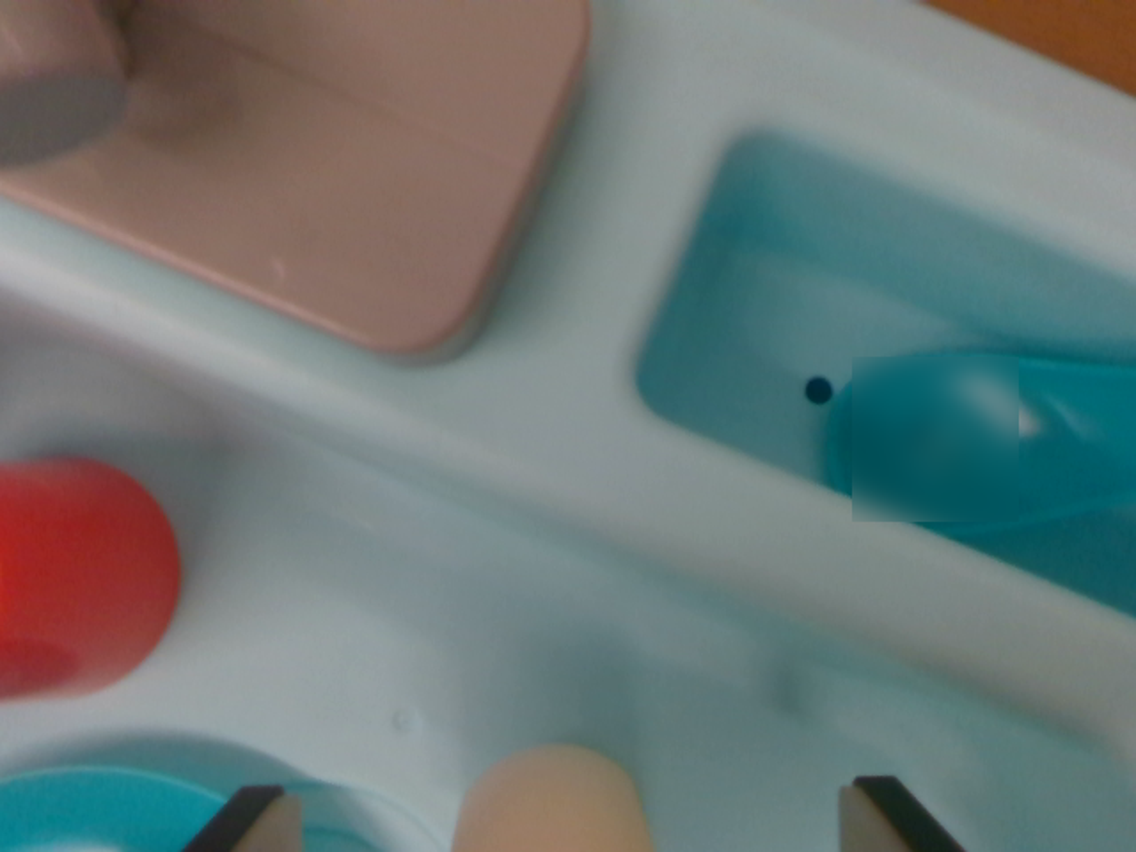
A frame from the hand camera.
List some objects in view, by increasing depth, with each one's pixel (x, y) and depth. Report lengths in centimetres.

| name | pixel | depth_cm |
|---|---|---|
| beige cup | [63, 71] | 8.8 |
| pinkish brown plastic tray | [364, 173] | 11.7 |
| red cup | [89, 572] | 15.9 |
| teal plastic spoon | [957, 444] | 16.8 |
| light blue toy sink | [803, 263] | 17.3 |
| teal plastic bowl | [71, 808] | 17.7 |

